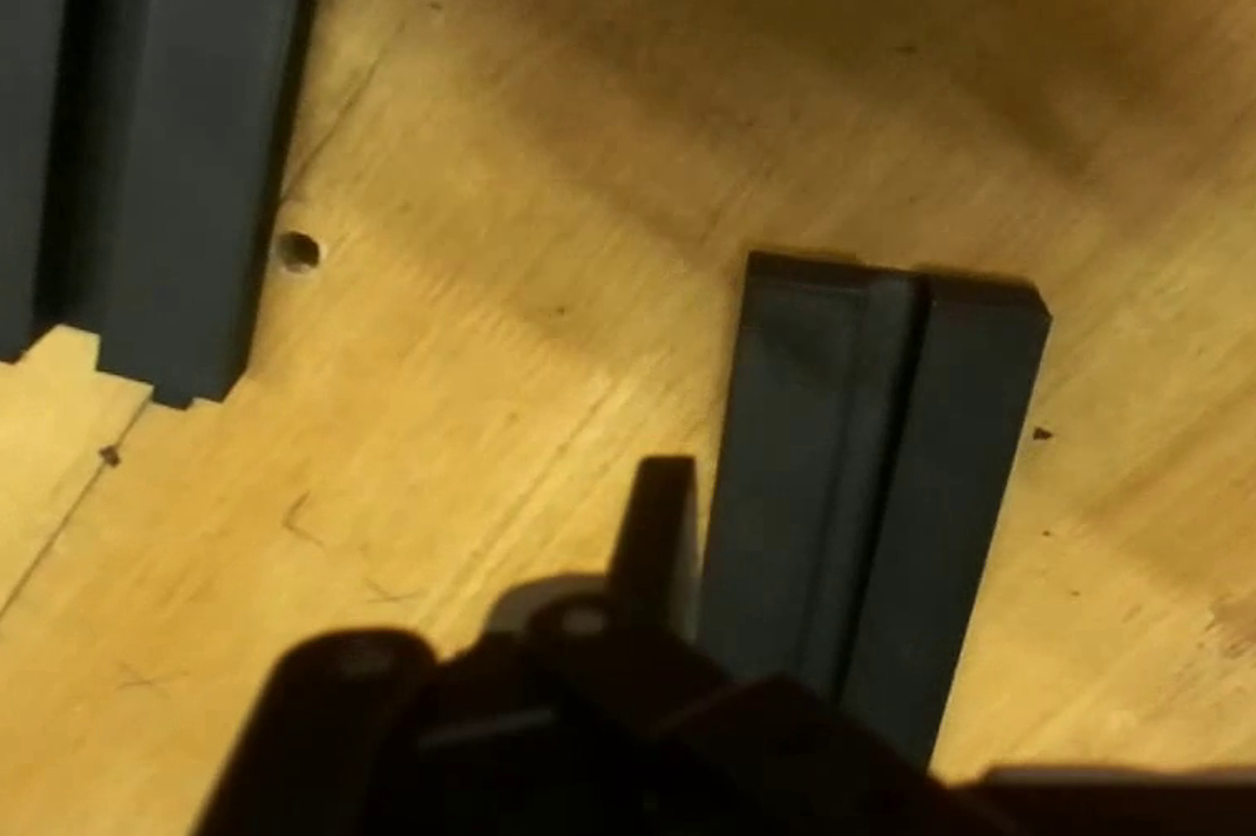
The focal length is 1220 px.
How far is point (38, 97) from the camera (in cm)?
22.3
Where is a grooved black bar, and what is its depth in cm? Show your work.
Position in the image: (984, 330)
Edge pixels: (884, 505), (995, 529)
Apparent size = √((995 - 884)² + (529 - 505)²) = 114 px
True size ≈ 2.6 cm
Depth = focal length · true size / apparent size = 1220 · 2.6 / 114 = 27.8 cm
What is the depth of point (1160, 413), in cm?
27.9
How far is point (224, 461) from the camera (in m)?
0.277
